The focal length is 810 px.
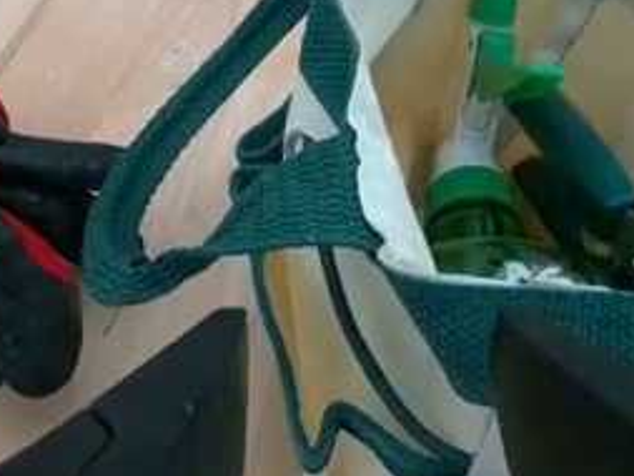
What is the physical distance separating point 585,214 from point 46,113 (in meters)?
0.212

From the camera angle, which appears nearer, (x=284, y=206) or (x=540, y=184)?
(x=284, y=206)

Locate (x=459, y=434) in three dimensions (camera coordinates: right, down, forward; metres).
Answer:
(0.024, 0.034, 0.143)

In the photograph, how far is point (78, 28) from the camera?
0.357 metres

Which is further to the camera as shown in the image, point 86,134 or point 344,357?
point 86,134

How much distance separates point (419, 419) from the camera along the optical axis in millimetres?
148

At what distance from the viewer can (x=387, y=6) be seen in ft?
0.613

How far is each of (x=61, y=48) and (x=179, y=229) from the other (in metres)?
0.111

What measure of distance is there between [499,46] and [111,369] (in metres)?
0.156

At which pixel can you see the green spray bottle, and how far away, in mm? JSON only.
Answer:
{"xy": [487, 156], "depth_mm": 246}

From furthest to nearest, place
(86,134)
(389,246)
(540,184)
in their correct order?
(86,134), (540,184), (389,246)

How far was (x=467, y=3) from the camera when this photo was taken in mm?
242

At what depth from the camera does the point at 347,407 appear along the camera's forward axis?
0.160 meters

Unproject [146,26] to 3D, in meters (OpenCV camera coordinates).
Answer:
(-0.079, -0.097, 0.367)

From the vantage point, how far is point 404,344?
14.0 centimetres

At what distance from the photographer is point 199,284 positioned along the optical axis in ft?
0.935

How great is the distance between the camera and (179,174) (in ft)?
1.029

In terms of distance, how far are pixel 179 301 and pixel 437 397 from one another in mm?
153
